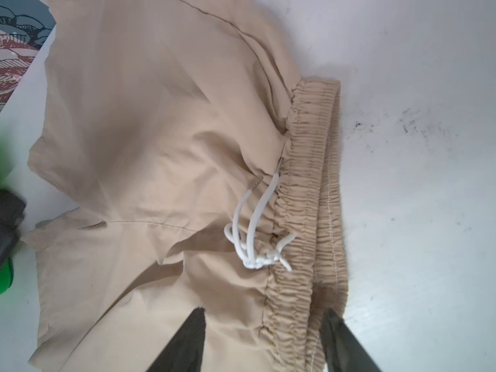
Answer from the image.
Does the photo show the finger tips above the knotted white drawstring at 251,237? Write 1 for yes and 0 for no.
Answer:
0.
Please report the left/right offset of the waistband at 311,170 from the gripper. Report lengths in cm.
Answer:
Right by 4.2 cm.
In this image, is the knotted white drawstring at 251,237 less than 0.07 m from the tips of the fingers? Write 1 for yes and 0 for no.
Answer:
0
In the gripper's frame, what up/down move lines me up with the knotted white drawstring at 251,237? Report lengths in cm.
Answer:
Down by 2.9 cm.
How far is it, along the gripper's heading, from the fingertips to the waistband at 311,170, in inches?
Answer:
4.5 in.
